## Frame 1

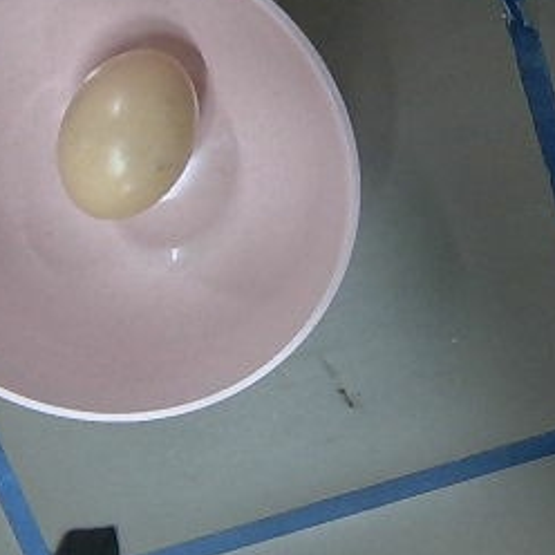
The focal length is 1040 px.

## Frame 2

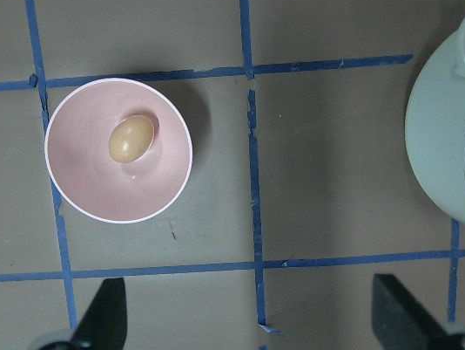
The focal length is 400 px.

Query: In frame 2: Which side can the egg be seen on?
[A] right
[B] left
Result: B
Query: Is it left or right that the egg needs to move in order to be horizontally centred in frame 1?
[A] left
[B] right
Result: B
